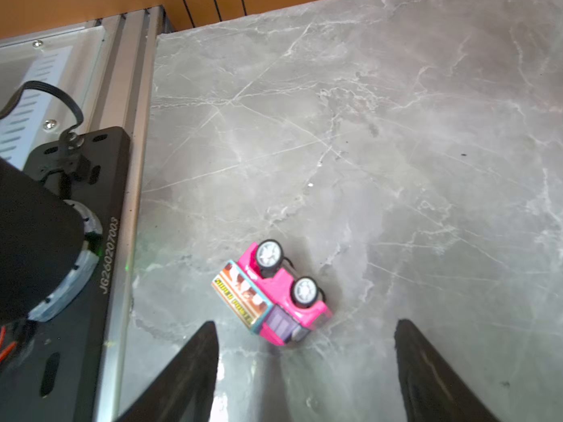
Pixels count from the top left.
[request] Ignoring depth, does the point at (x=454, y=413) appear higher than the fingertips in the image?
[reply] no
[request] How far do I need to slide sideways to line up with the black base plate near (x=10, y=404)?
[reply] left by 12.8 cm
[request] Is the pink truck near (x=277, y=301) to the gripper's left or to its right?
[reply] left
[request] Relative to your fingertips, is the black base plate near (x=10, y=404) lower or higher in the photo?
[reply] lower
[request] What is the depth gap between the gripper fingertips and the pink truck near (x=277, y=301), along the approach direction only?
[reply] approximately 1.7 cm
